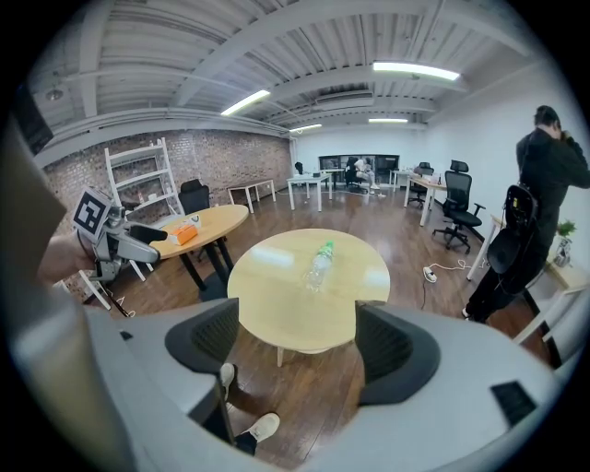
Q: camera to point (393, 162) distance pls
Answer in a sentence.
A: The depth at point (393, 162) is 4.43 metres.
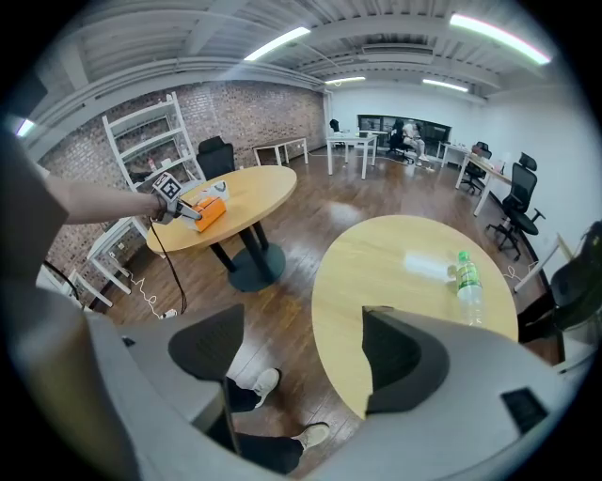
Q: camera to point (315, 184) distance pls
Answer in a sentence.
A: The depth at point (315, 184) is 2.49 metres.
